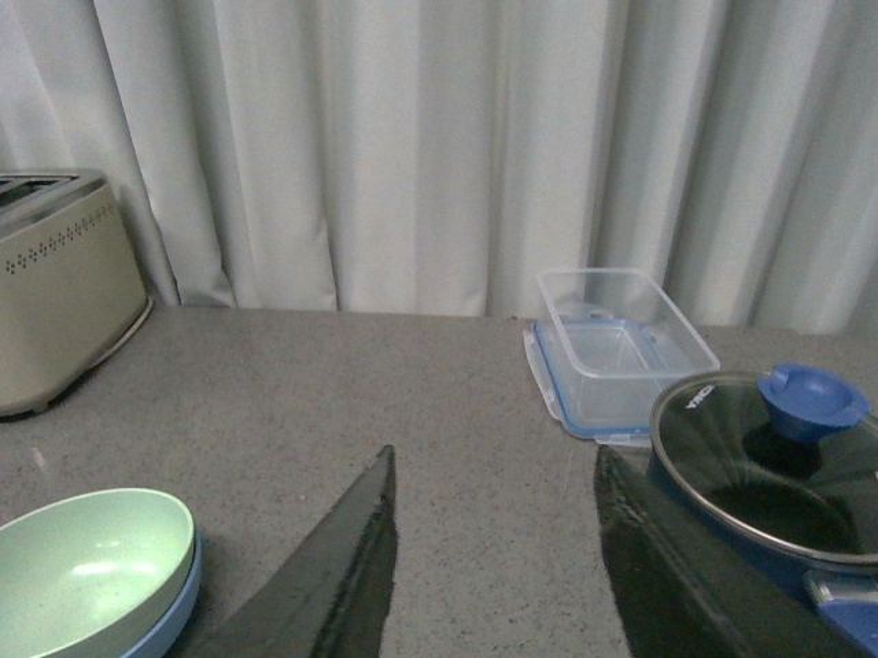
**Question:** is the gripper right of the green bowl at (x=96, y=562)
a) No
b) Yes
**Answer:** b

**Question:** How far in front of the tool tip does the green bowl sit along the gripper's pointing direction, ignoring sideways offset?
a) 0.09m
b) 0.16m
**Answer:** b

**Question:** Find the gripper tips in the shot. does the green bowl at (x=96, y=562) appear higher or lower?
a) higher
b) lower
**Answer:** b

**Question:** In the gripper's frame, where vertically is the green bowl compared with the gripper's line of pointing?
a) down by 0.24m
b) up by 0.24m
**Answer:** a

